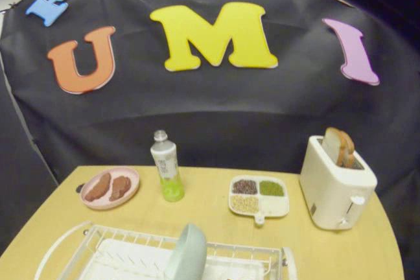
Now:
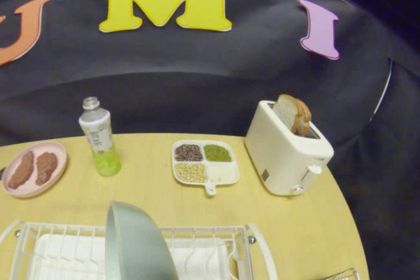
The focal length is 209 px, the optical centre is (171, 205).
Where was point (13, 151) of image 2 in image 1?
[93, 171]
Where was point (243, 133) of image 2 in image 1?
[298, 170]
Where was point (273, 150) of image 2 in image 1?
[319, 182]
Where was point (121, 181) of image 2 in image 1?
[183, 207]
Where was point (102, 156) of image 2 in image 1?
[167, 183]
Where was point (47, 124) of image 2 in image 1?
[124, 151]
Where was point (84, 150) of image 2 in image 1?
[154, 177]
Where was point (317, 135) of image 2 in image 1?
[362, 167]
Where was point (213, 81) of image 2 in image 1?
[269, 119]
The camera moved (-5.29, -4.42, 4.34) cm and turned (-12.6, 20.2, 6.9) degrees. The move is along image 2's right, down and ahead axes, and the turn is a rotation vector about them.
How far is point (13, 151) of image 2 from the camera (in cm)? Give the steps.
In image 1: (93, 171)
Lens distortion: too large to triangulate
Depth by eye ≈ 57.5 cm
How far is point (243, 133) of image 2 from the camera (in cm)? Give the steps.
In image 1: (298, 170)
Lens distortion: too large to triangulate
Depth by eye ≈ 63.8 cm
